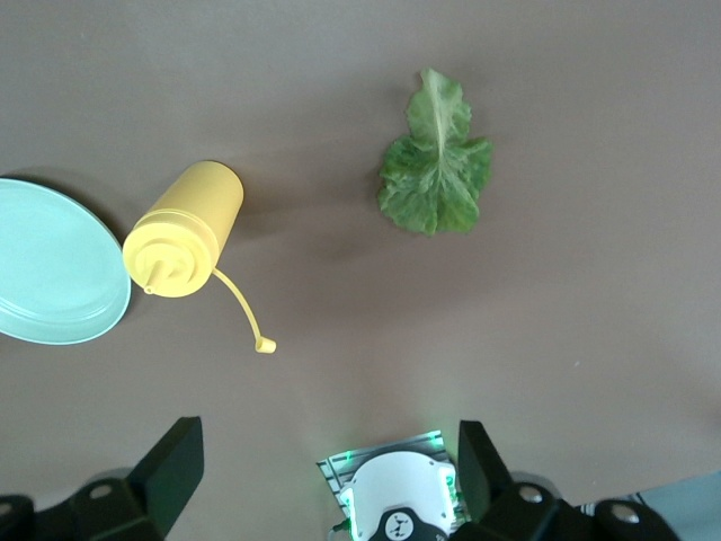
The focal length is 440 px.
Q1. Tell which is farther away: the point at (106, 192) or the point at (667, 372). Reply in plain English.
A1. My answer is the point at (667, 372).

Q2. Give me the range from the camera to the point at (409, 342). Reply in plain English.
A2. I'd say 57.6 cm.

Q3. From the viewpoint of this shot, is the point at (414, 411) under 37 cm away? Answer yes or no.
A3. no

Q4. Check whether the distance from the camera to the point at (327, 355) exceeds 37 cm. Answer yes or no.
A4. yes

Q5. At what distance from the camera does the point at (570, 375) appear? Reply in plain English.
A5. 63.0 cm or so.

